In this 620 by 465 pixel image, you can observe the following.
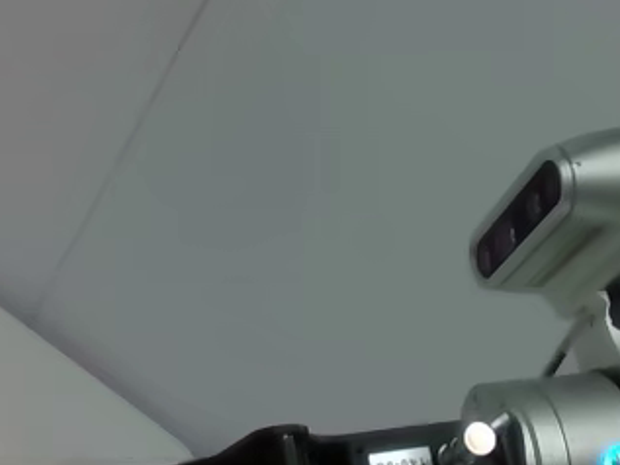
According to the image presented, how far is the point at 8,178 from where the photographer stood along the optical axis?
1.003 metres

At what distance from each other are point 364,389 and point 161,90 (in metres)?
0.298

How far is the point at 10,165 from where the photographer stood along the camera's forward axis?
100.4cm

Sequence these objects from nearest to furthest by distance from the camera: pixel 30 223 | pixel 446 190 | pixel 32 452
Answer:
pixel 32 452 < pixel 446 190 < pixel 30 223

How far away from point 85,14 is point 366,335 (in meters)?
0.368

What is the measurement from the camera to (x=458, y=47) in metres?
0.880

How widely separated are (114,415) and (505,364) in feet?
0.926

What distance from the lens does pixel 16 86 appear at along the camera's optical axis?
39.88 inches

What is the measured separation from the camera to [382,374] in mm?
864

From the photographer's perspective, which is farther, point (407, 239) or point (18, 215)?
point (18, 215)

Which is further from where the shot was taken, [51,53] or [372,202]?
[51,53]

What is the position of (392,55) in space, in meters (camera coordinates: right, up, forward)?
(0.061, 0.133, 0.899)

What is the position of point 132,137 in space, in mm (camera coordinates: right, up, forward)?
(-145, 77, 970)

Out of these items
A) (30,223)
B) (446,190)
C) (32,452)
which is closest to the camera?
(32,452)

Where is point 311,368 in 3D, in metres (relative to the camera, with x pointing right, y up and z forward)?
(0.001, -0.102, 0.883)

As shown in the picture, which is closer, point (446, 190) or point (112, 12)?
point (446, 190)

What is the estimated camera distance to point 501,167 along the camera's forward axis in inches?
33.65

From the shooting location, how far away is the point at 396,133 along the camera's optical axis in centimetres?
88.8

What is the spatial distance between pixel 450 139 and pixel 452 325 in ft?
0.446

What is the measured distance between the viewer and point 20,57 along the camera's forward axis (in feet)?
3.334

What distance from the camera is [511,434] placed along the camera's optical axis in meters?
0.433

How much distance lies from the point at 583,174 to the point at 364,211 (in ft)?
1.468

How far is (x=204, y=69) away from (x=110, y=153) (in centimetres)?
10.4
